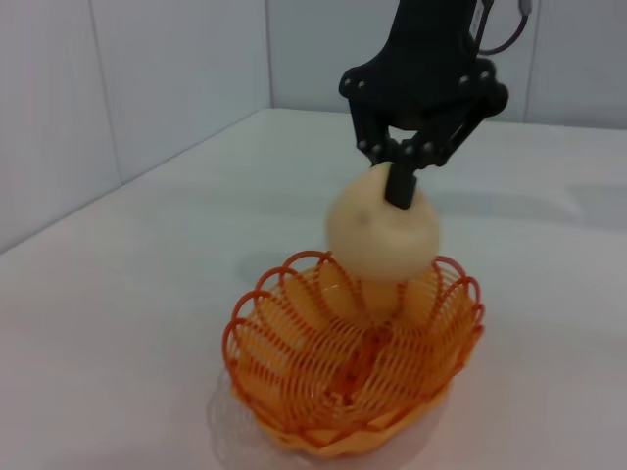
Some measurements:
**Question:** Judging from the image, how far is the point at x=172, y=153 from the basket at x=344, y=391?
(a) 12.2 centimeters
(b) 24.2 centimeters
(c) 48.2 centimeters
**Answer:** (c) 48.2 centimeters

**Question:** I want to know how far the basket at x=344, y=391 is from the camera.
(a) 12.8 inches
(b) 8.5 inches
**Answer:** (a) 12.8 inches

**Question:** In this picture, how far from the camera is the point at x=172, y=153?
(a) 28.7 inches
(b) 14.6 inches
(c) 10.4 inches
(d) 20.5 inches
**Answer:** (a) 28.7 inches

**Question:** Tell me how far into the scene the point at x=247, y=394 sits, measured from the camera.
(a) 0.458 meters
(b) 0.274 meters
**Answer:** (b) 0.274 meters

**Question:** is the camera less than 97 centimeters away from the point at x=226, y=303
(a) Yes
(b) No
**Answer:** (a) Yes

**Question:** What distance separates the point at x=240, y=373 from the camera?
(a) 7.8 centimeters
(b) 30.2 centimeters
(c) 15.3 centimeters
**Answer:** (b) 30.2 centimeters

